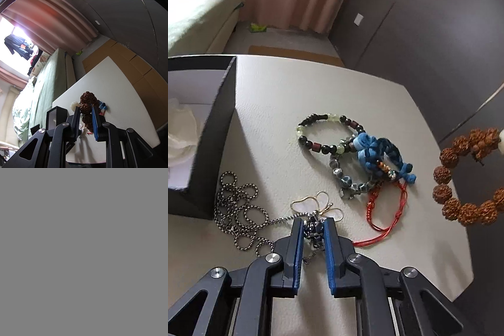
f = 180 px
From the lens, the open black box @ [214, 137] is about 3.7 in away.
From the lens, the surface at [293, 216] is about 5.1 in away.
From the lens, the surface at [358, 104] is about 8.8 in away.
From the lens, the white table @ [281, 96] is about 7.1 in away.
From the lens, the surface at [397, 223] is about 6.4 in away.
From the lens, the surface at [190, 197] is about 2.4 in away.
